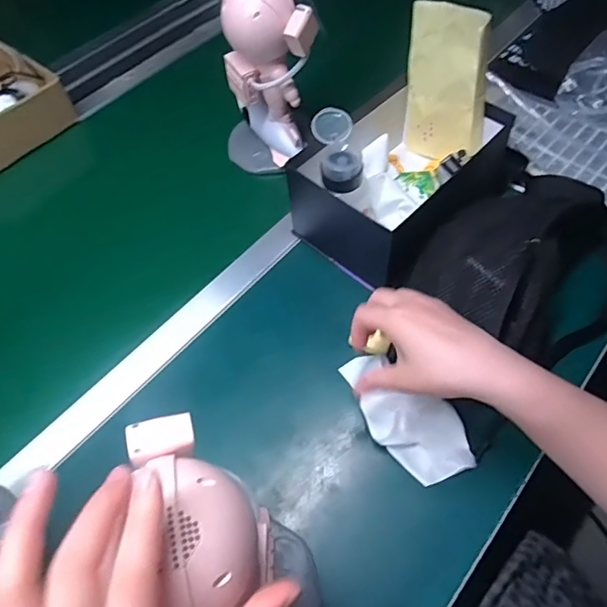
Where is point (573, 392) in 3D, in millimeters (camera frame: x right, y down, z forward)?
(199, 66, 350)

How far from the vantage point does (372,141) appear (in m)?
0.577

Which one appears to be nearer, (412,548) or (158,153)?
(412,548)

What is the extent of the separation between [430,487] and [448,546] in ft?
0.163

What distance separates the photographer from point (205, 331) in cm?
53.4

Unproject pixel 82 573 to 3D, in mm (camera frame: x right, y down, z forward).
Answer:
(-84, 103, 181)

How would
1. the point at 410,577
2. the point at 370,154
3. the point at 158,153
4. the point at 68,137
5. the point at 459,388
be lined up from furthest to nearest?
the point at 158,153 → the point at 68,137 → the point at 370,154 → the point at 410,577 → the point at 459,388

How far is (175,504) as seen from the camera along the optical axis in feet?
0.727

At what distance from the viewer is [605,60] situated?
592mm

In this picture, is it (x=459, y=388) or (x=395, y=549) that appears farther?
(x=395, y=549)

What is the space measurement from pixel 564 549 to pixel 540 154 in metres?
0.474

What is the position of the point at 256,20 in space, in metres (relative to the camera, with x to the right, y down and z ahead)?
(-0.048, -0.289, 0.486)

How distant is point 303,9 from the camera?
0.483 m

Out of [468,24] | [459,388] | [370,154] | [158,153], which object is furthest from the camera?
[158,153]

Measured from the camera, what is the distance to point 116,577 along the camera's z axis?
0.181 meters

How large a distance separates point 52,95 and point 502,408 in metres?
0.710

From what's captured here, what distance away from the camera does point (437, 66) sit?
54.3cm

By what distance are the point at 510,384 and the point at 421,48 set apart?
1.310 ft

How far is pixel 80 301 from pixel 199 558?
0.714 meters

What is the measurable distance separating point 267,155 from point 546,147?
365mm

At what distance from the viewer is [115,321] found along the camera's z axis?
2.846 ft

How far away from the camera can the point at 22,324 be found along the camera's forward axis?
29.87 inches

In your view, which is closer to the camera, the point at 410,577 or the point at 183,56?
the point at 410,577
